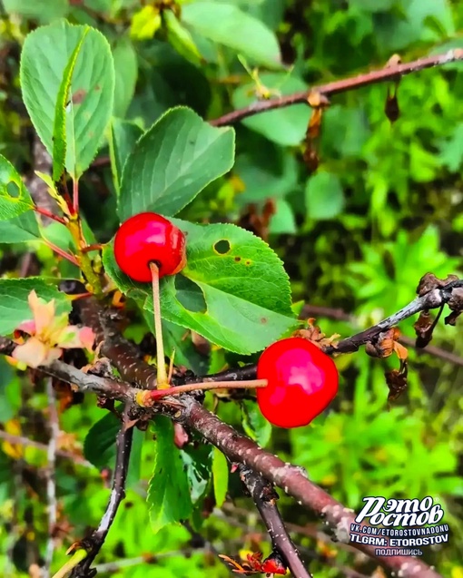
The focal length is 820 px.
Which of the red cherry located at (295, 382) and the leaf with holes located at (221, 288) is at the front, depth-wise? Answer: red cherry
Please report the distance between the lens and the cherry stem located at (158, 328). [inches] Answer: 6.4
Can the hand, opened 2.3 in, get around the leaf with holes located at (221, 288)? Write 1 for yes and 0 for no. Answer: 1
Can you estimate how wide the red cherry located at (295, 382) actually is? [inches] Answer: 0.7
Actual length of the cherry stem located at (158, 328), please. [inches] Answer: 1.0
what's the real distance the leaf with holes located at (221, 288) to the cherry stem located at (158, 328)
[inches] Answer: 1.1
